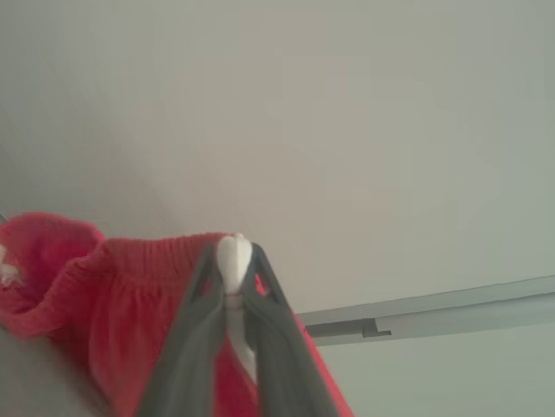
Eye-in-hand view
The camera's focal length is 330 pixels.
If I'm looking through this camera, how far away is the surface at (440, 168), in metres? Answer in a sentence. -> The estimated depth of the surface at (440, 168) from the camera is 0.334 metres.
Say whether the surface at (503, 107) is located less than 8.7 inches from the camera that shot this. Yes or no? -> No
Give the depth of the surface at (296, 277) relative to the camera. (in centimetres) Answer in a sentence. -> In camera coordinates, the surface at (296, 277) has a depth of 42.1 centimetres.
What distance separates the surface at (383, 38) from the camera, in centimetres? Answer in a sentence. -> The camera is separated from the surface at (383, 38) by 27.7 centimetres.
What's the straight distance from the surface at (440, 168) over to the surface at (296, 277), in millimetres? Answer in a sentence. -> Measured point to point, the surface at (440, 168) and the surface at (296, 277) are 200 millimetres apart.
